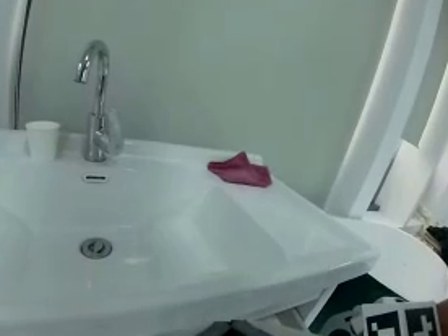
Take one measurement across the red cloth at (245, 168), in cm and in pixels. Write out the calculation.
Physical size ≈ 19.0 cm
Edges: (208, 162), (267, 172)
Apparent size = √((267 − 208)² + (172 − 162)²) = 60 px
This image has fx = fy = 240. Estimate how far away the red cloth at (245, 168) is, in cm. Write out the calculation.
Depth = focal length × physical size / apparent size = 240 × 19.0 / 60 = 76.0 cm
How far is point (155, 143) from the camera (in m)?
0.649
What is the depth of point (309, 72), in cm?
97.4
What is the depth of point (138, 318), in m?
0.224
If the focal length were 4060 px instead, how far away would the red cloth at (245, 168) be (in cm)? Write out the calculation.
Depth = focal length × physical size / apparent size = 4060 × 19.0 / 60 = 1285.7 cm
